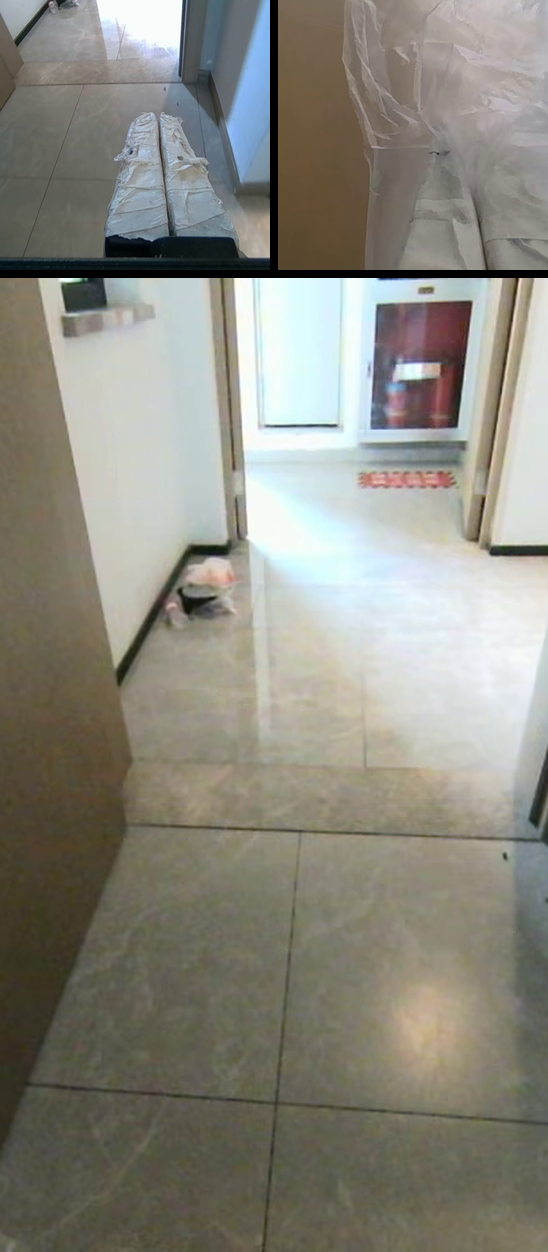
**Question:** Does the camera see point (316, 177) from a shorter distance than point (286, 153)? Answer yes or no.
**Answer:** No.

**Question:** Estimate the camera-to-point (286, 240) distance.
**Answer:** Point (286, 240) sits about 39.6 centimetres away.

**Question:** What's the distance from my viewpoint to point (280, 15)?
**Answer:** Its depth is about 36.2 centimetres.

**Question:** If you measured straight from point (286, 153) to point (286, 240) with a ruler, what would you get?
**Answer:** Roughly 8.3 centimetres.

